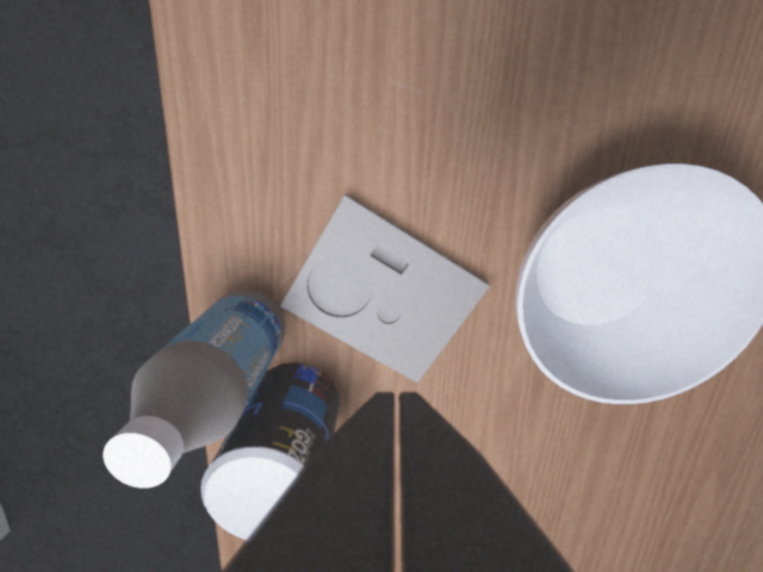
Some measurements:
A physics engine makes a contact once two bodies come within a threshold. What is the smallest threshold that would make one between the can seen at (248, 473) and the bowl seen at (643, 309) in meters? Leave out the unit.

0.150

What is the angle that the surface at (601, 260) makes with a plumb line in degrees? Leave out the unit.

90

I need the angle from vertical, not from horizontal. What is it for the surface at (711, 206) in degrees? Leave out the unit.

24

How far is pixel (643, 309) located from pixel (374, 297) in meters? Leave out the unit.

0.205

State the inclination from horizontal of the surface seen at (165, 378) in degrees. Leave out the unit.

60

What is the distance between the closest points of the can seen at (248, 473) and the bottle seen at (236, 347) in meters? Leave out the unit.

0.010

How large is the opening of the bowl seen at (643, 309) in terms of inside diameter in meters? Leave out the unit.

0.149

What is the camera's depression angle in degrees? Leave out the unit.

71

